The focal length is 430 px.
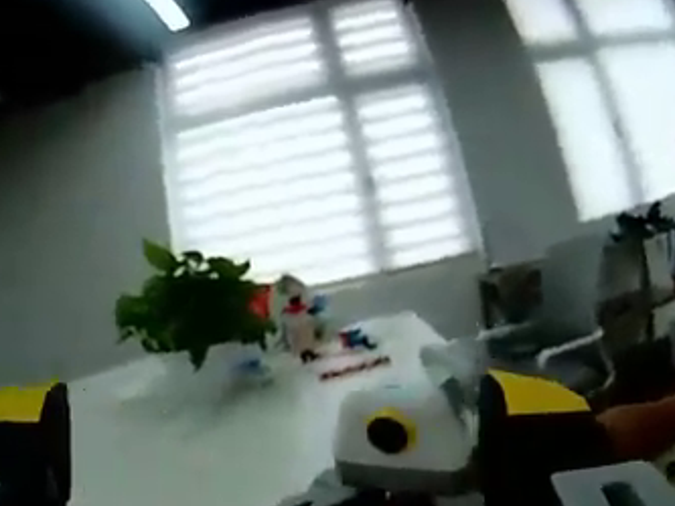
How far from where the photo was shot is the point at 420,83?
238.5cm

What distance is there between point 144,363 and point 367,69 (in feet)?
6.589

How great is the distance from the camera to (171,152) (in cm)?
246.4

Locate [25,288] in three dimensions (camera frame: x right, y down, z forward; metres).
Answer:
(-2.089, 0.322, 2.364)

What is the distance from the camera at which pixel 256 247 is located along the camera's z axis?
2.409m

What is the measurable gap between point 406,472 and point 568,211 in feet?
8.126

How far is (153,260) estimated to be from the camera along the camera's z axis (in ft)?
3.100

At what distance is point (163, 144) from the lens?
95.01 inches

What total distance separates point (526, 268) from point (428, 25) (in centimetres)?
155.4

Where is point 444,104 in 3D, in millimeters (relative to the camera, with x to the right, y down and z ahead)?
(648, -839, 2347)

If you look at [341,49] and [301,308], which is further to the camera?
[341,49]

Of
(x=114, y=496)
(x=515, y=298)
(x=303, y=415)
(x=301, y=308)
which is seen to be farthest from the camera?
(x=515, y=298)

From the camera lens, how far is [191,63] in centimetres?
248.4

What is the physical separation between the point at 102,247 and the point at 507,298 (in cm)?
230.1

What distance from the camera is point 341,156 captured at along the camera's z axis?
2400 mm

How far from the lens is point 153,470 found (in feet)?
1.649

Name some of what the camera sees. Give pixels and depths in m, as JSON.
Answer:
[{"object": "potted plant", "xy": [195, 302], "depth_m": 0.887}]
